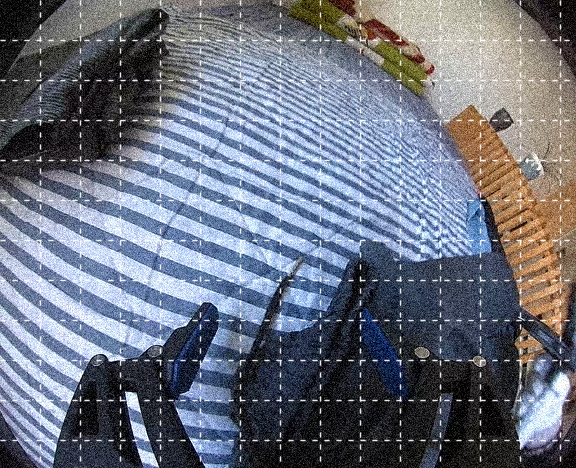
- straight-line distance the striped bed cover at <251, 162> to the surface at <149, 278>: 0.150 m
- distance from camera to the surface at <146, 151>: 0.159 m
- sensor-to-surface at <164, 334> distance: 0.119 m
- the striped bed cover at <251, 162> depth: 0.216 m
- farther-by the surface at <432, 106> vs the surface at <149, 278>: 1.083 m
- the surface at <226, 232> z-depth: 0.171 m
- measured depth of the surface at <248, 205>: 0.192 m
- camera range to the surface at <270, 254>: 0.181 m
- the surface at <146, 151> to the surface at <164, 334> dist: 0.158 m
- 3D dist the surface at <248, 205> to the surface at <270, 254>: 0.049 m
